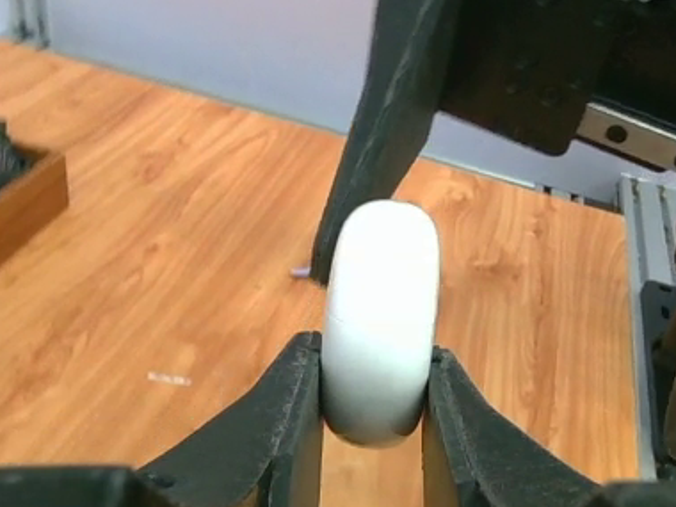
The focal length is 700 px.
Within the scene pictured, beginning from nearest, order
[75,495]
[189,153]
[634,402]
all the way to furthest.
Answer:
1. [75,495]
2. [634,402]
3. [189,153]

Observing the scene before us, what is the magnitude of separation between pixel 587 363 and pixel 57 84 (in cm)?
58.1

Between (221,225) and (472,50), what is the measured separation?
1.336 feet

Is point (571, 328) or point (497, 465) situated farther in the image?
point (571, 328)

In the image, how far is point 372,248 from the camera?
12.4cm

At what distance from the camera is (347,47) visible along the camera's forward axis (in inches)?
30.60

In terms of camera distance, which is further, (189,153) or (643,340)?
(189,153)

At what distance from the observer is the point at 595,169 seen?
764 millimetres

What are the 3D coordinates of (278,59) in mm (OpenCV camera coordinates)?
(-68, -223, 811)

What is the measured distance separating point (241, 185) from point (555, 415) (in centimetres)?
33.1

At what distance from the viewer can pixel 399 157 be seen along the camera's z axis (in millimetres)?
167

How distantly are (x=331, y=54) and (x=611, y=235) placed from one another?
36.5 cm

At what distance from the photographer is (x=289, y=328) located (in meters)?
0.483

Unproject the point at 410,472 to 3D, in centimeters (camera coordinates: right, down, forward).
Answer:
(4.2, 12.7, 39.8)

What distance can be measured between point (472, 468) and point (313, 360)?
0.171 ft

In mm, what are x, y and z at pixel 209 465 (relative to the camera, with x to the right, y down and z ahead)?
(-15, 25, 82)

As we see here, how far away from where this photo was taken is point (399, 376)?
117 millimetres

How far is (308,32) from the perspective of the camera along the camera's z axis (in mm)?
782

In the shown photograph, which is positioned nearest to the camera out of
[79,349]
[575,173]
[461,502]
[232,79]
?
[461,502]

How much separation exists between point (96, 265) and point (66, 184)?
82mm

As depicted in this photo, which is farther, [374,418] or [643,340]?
[643,340]

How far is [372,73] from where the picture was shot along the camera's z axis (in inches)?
5.88

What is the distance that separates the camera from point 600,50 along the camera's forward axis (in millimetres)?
170
